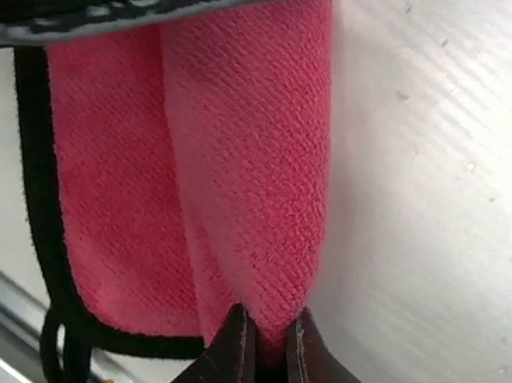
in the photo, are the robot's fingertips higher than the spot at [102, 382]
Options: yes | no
yes

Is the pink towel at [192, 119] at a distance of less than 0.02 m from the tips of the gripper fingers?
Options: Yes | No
No

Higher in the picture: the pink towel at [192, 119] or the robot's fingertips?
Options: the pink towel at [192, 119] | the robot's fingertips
the pink towel at [192, 119]

